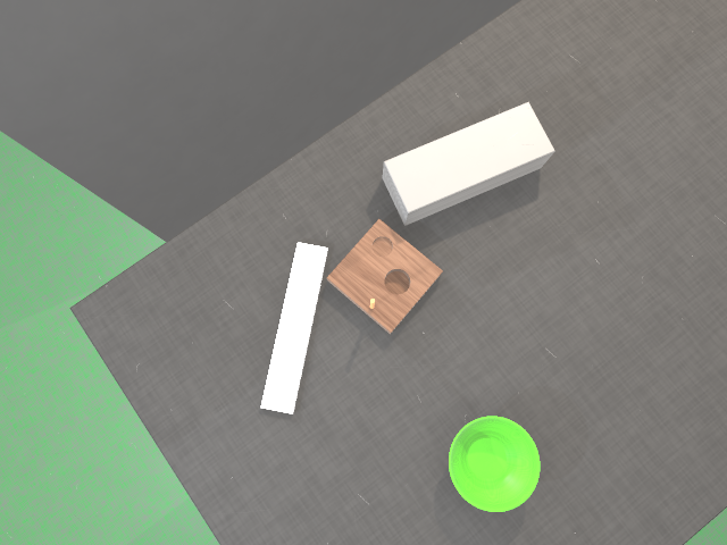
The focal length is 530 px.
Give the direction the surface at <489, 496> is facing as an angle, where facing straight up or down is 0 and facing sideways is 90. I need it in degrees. 53 degrees
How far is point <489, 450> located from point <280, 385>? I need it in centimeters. 21.6cm
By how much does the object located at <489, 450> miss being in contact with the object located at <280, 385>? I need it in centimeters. 15.6cm
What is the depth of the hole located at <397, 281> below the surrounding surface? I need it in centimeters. 1.3cm
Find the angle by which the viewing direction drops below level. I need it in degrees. 79 degrees
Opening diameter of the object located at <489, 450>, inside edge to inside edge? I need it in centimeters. 8.1cm
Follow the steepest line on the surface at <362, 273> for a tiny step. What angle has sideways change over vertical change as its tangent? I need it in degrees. 90 degrees
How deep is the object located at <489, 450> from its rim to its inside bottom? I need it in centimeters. 3.0cm
